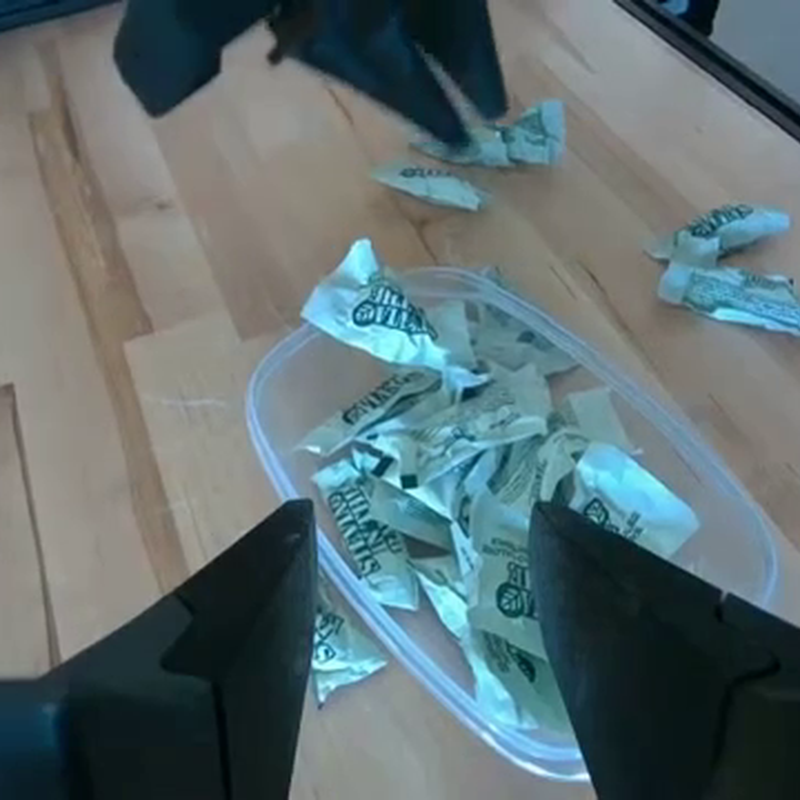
> Where is the pale wrapper at (745, 298) relative to the packet at (425, 181) in the image, left or right?
Right
> With a forward move of 8 cm, do the fingertips end up beyond where they'd be level with the pale wrapper at (745, 298)? (Y/N)
N
> Which way in the image should the gripper move, vertically, to close in on the packet at (425, 181)? Reply with up or down.
Up
